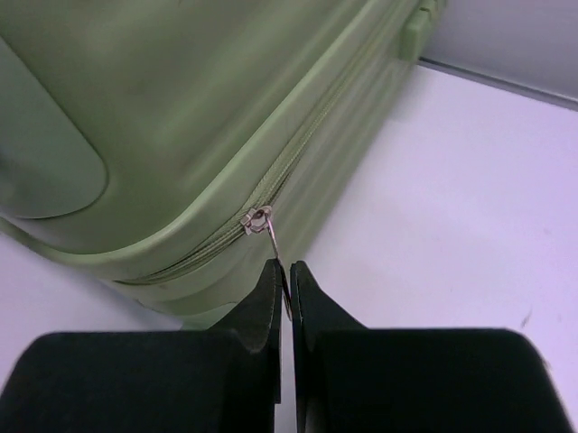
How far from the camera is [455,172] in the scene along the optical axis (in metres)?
0.29

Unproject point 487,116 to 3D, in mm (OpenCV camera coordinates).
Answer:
(180, -98, 331)

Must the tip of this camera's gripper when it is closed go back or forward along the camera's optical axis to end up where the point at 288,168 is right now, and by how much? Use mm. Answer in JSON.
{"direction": "forward", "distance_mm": 34}

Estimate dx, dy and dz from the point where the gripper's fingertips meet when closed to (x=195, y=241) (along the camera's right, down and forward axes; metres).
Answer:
(-0.038, -0.013, -0.004)

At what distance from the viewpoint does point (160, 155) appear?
0.12m

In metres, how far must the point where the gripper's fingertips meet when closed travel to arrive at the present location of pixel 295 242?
0.10

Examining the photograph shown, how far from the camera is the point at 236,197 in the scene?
15.5cm

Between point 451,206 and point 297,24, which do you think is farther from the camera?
point 451,206

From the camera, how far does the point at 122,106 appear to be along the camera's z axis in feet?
0.35

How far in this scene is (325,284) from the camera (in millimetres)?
248

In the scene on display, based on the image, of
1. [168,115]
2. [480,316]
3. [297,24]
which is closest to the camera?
[168,115]

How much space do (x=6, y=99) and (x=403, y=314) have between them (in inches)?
8.65

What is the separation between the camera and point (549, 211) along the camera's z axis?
26.0 cm

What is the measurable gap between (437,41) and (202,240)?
16.06 inches

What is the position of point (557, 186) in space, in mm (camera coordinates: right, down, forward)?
(204, -27, 273)

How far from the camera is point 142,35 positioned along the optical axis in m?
0.10

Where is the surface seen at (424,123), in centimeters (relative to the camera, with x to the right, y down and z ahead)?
(12.2, -9.3, 33.5)

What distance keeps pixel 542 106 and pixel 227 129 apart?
1.084 feet

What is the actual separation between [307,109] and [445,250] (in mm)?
145

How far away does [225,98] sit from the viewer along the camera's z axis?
0.14m

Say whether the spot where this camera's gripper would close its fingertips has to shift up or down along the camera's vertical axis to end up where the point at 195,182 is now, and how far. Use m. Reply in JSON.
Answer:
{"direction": "up", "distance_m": 0.036}

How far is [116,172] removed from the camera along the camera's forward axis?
0.12 m

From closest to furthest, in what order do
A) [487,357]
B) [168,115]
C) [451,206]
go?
[487,357] < [168,115] < [451,206]

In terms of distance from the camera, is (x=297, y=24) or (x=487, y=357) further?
(x=297, y=24)

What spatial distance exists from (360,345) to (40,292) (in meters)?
0.32

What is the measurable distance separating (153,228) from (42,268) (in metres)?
0.23

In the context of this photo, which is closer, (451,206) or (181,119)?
(181,119)
